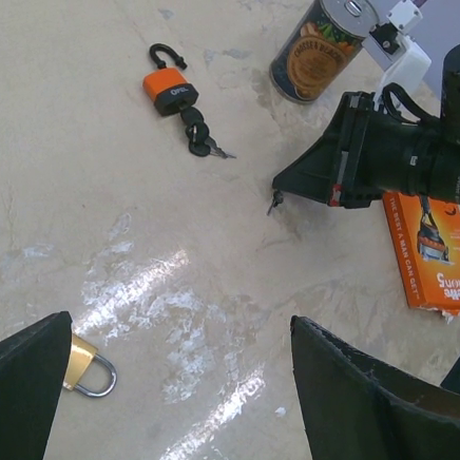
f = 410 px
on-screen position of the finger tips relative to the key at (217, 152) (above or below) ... Below
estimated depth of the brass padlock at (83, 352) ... 12.4 inches
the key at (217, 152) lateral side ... Right
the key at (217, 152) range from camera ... 17.1 inches
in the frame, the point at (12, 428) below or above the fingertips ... Below
